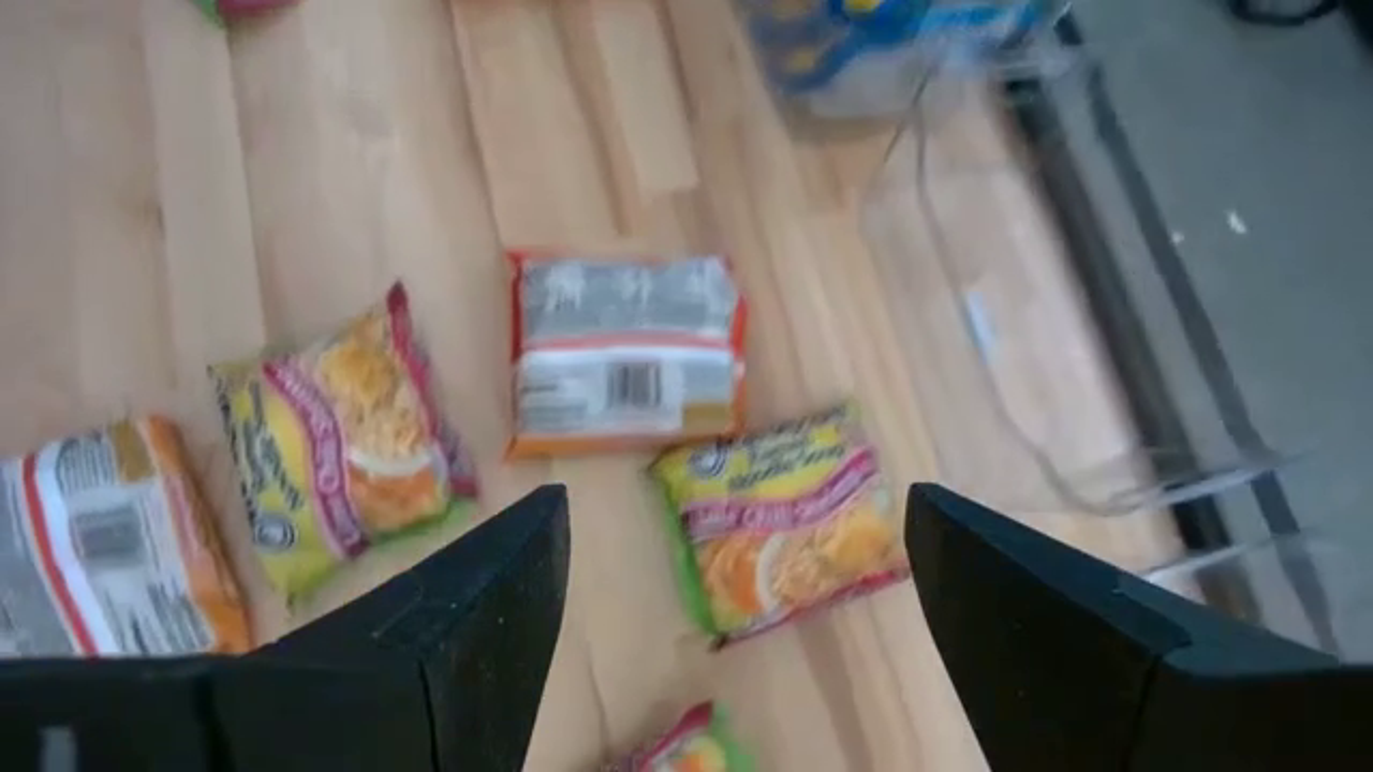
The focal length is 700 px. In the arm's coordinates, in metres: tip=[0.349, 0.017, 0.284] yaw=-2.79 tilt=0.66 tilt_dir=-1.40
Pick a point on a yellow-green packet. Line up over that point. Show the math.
Yellow-green packet: at (784, 522)
Spot straight below the gripper: (628, 571)
Error right in the picture ~ 0.080 m
Error up in the picture ~ 0.025 m
Picture right, in the arm's axes = (cos(yaw), sin(yaw)) = (cos(-2.79), sin(-2.79)) = (-0.939, -0.344)
Picture up, in the arm's axes = (-sin(yaw), cos(yaw)) = (0.344, -0.939)
Move = error right * picture right + error up * picture up = 0.080 * (-0.939, -0.344) + 0.025 * (0.344, -0.939) = (-0.067, -0.051) m
Goal = tip + move = (0.349, 0.017) + (-0.067, -0.051) = (0.282, -0.034) m
Length of the move = sqrt((-0.067)**2 + (-0.051)**2) = 0.084 m
Lined up before the move (within 0.02 m)? 0.084 >= 0.02, so no
